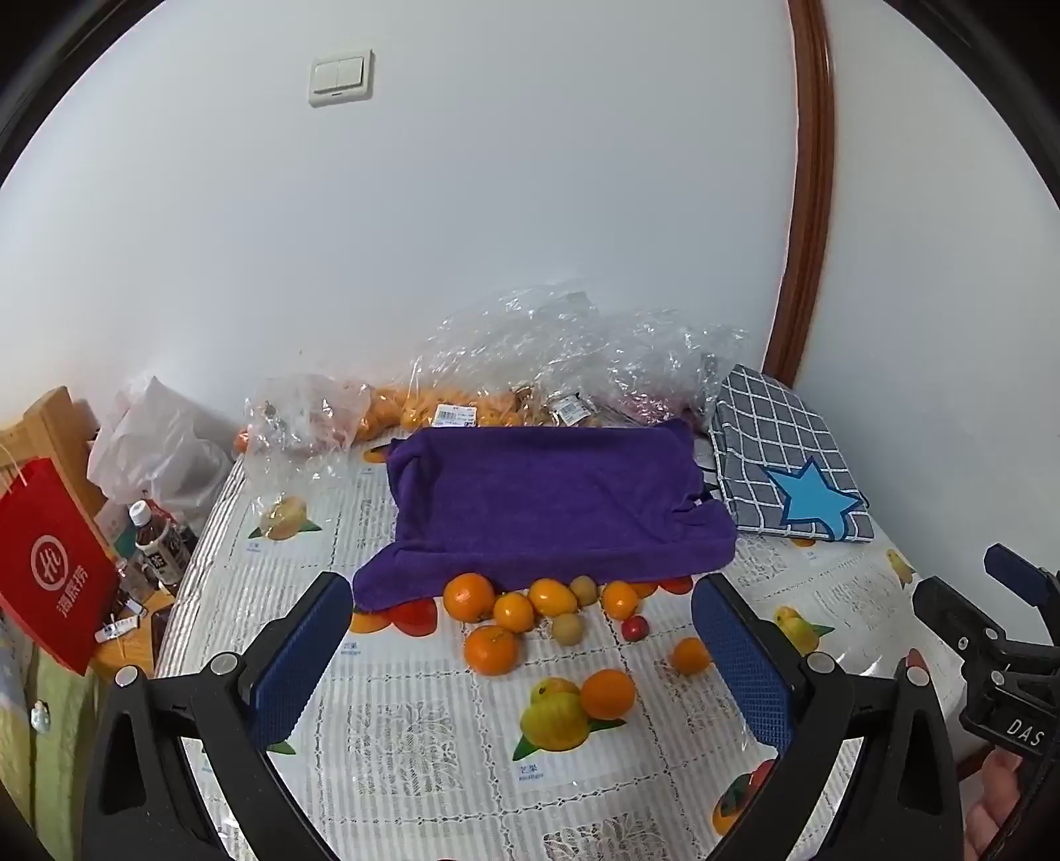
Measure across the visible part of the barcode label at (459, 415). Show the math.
Real span ≈ 5.7 cm
Edge pixels: (434, 415), (476, 415)
Span in the image = 476 − 434 = 42 px
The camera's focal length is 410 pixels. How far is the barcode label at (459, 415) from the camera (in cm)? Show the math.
Depth = focal length × real span ÷ span in the image = 410 × 5.7 ÷ 42 = 55.6 cm
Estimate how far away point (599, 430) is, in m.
0.52
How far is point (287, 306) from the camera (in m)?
0.51
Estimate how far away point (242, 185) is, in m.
0.38
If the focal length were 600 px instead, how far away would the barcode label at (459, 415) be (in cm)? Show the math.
Depth = focal length × real span ÷ span in the image = 600 × 5.7 ÷ 42 = 81.4 cm
